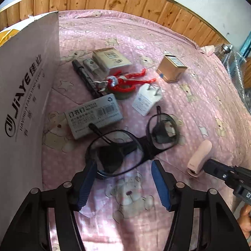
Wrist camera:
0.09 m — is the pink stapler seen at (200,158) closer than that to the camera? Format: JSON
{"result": false}
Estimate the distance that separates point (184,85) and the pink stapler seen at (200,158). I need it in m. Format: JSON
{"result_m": 0.194}
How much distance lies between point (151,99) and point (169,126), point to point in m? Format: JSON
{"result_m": 0.064}
